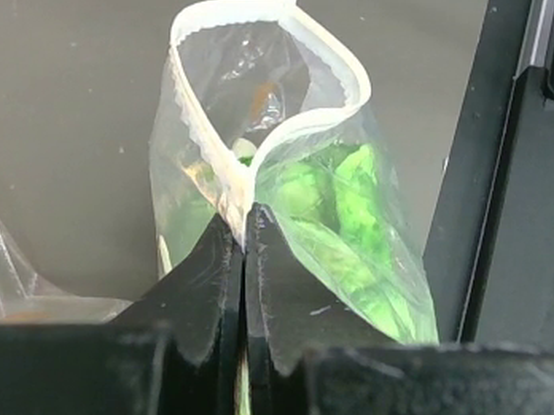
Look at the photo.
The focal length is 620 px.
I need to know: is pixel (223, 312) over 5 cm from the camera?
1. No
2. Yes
2
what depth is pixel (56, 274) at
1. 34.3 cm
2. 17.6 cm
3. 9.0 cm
1
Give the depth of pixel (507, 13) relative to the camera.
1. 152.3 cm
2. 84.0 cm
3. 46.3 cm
3
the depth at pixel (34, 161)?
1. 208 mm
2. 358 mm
2
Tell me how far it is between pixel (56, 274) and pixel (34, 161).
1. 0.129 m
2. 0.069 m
2
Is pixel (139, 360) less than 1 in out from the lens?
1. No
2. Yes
1
